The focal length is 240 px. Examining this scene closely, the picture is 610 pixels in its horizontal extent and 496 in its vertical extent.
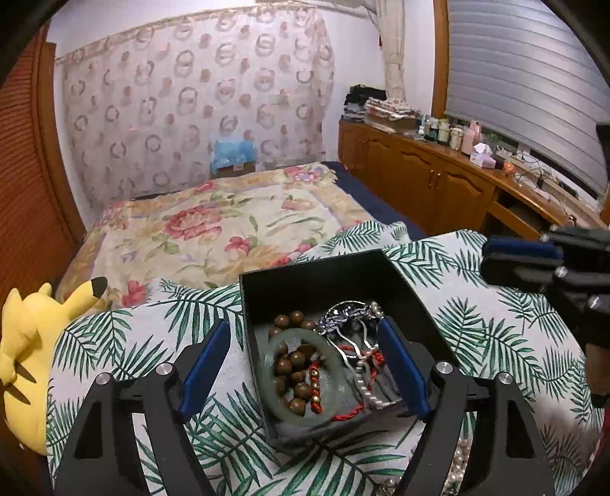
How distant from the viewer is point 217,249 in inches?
29.55

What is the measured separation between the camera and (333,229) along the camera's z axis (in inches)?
33.32

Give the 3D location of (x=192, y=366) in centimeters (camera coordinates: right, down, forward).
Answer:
(-4.3, 4.1, 7.6)

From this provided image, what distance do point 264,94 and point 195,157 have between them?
29.63 inches

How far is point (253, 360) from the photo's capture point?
134mm

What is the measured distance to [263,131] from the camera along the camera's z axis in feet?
5.625

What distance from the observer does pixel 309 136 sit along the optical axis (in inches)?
72.74

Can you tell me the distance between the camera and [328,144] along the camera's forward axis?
78.75 inches

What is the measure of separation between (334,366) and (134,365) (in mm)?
187

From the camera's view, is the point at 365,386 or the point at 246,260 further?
the point at 246,260

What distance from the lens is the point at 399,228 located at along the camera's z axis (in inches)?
30.44

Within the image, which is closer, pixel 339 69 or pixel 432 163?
pixel 432 163

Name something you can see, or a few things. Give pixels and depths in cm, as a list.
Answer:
- pearls (365, 391): 15.4 cm
- black box (320, 282): 20.4 cm
- wooden beads (293, 362): 16.2 cm

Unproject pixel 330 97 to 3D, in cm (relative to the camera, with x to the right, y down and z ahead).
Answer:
(23.2, -144.0, 171.2)

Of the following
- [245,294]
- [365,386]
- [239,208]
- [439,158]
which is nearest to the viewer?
[365,386]

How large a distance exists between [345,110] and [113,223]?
2015mm

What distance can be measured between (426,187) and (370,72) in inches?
52.93

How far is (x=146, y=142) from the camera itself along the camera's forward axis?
4.433 feet
